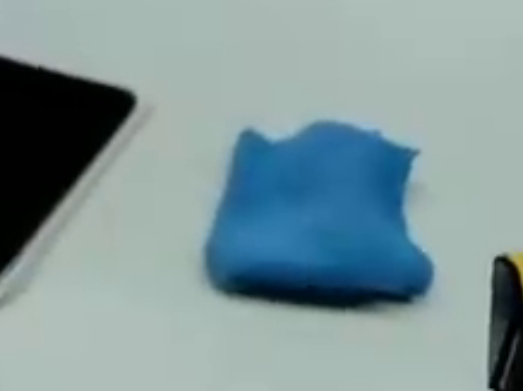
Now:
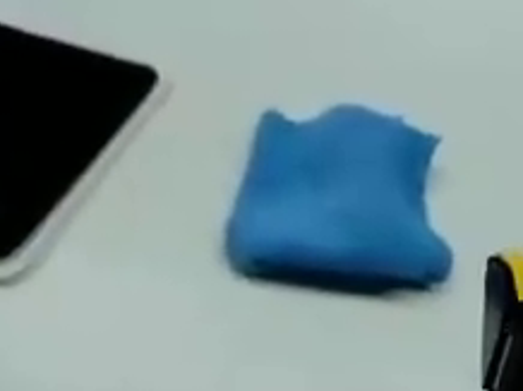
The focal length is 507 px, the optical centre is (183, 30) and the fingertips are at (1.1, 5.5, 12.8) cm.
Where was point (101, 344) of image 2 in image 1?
[87, 362]
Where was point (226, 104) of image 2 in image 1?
[205, 123]
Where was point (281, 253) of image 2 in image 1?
[262, 270]
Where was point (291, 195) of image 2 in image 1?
[270, 213]
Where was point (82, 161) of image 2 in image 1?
[64, 184]
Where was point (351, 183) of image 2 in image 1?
[328, 199]
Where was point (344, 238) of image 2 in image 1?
[323, 254]
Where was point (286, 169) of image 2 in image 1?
[265, 187]
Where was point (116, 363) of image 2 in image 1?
[101, 381]
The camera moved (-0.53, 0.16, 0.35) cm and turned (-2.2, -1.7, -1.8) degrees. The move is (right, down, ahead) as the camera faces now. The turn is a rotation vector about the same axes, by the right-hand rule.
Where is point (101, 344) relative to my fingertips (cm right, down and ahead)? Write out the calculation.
Same point in image 1: (87, 362)
Lens distortion: too large to triangulate
Estimated depth ≈ 17.4 cm
Right of the camera ≈ -3.3 cm
Down from the camera ≈ 12.6 cm
From the fingertips = (right, down, depth) - fingertips = (-3.3, 12.6, 17.4) - (1.1, 5.5, 12.8) = (-4.4, 7.1, 4.6) cm
Between the fingers? no
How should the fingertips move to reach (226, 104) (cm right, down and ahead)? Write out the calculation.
Same point in image 1: (205, 123)
Lens distortion: small
Corrected for the turn = (205, 123) rotated by (2.2, 1.7, 1.8) degrees = (217, 104)
Disparity in x = 217 - 226 = -9 px, too small to triangulate
Estimated depth ≈ 29.2 cm
Right of the camera = (x - centre x) × depth / focal length = (226 - 183) × 29.2 / 507 = 2.5 cm
Down from the camera = (y - centre y) × depth / focal length = (104 - 30) × 29.2 / 507 = 4.3 cm
From the fingertips = (right, down, depth) - fingertips = (2.5, 4.3, 29.2) - (1.1, 5.5, 12.8) = (1.4, -1.2, 16.4) cm
Between the fingers? no
